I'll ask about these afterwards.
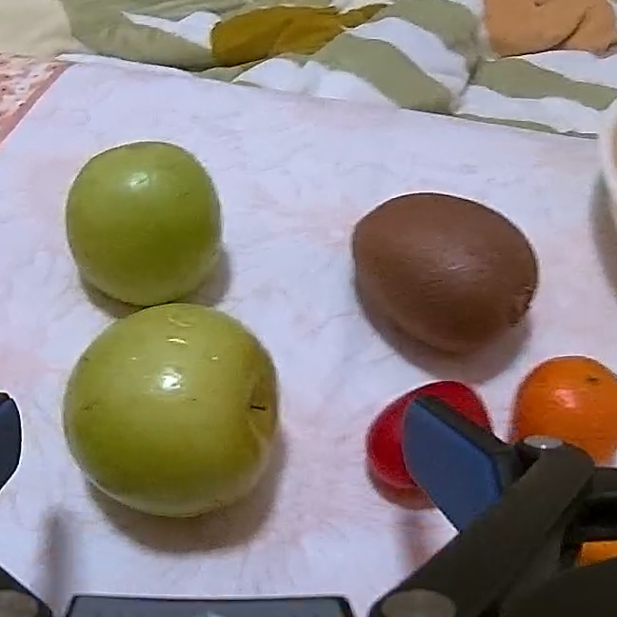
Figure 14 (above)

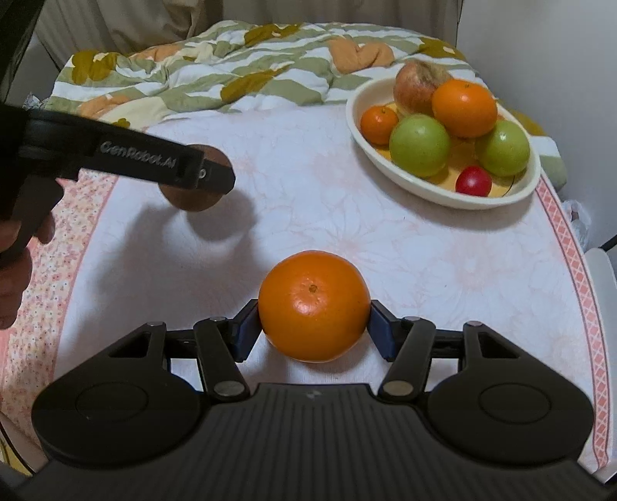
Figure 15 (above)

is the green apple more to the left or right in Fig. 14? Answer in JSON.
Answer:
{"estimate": "left"}
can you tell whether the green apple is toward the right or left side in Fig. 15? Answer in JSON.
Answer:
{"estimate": "right"}
